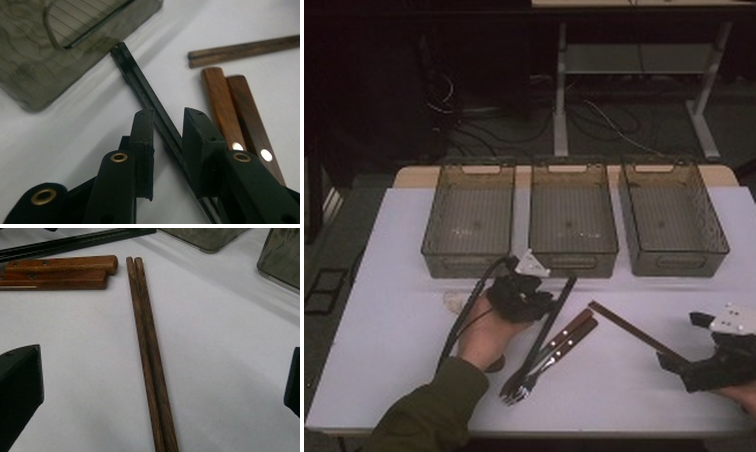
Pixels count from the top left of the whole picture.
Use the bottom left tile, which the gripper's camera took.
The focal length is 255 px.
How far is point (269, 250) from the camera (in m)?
0.190
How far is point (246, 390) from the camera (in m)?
0.144
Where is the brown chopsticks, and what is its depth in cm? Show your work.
Location: (151, 356)
Endpoints: (142, 367), (162, 364)
Apparent size = √((162 − 142)² + (367 − 364)²) = 20 px
True size ≈ 1.2 cm
Depth = focal length × true size ÷ apparent size = 255 × 1.2 ÷ 20 = 15.3 cm
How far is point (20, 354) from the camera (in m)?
0.080
